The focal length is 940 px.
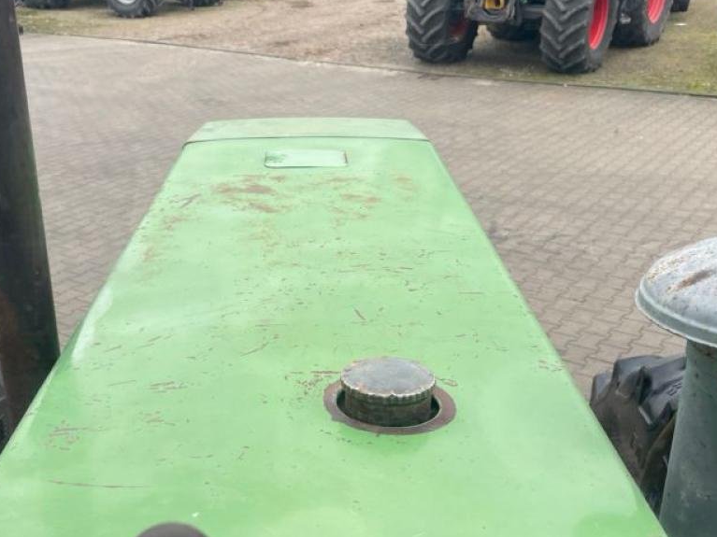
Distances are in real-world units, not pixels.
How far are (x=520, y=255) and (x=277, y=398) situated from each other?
3.89 m

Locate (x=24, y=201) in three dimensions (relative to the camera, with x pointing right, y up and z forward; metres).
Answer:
(-0.61, 0.12, 1.71)

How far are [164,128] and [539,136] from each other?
120 inches

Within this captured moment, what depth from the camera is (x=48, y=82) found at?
9492 millimetres

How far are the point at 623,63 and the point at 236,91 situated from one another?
4.18 metres

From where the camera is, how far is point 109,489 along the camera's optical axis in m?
1.27

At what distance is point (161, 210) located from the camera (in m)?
2.27

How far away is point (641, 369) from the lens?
2.25 metres

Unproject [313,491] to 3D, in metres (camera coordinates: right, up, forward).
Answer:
(-0.06, -0.30, 1.26)

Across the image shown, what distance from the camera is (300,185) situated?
95.4 inches

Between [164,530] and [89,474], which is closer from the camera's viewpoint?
[164,530]

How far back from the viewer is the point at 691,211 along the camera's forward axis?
19.7 feet

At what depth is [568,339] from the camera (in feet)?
13.9

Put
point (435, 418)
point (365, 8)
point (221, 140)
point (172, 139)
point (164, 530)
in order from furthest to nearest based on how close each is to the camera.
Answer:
1. point (365, 8)
2. point (172, 139)
3. point (221, 140)
4. point (435, 418)
5. point (164, 530)

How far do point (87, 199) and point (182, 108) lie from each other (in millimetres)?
2492

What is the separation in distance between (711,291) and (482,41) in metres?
10.6

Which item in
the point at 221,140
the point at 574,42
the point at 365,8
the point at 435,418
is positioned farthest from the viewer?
the point at 365,8

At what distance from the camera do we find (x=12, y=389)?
1.86 meters

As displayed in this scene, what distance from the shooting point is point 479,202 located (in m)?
6.09

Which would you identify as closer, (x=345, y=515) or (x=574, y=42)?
(x=345, y=515)

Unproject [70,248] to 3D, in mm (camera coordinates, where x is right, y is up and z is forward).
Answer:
(-1636, 111, 5317)

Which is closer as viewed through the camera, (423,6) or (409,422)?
(409,422)

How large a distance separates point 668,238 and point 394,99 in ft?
12.5
